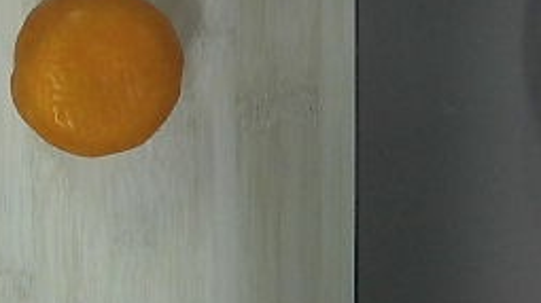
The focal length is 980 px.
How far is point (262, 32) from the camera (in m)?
0.451
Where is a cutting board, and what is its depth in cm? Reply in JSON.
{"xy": [147, 301], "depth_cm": 47.1}
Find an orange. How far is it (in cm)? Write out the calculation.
Location: (96, 83)
Opposite edges: (35, 130), (156, 8)
Apparent span = √((156 − 35)² + (130 − 8)²) = 172 px
True span ≈ 6.9 cm
Distance = focal length × true span ÷ apparent span = 980 × 6.9 ÷ 172 = 39.3 cm
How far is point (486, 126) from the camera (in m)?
0.465
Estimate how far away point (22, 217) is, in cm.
46.5
